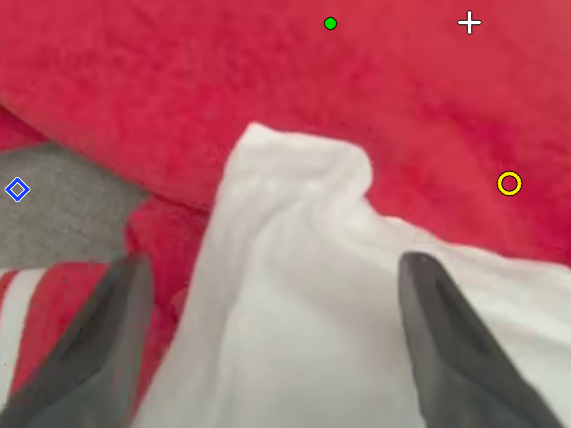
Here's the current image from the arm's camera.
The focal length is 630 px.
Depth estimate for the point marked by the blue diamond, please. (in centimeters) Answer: 17.3 cm.
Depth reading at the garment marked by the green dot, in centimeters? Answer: 14.4 cm.
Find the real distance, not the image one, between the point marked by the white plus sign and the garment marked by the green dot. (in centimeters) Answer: 3.3 cm.
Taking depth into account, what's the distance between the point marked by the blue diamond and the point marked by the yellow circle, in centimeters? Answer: 13.2 cm.
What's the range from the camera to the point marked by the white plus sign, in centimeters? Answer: 14.9 cm.
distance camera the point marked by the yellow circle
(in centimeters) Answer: 15.4 cm.
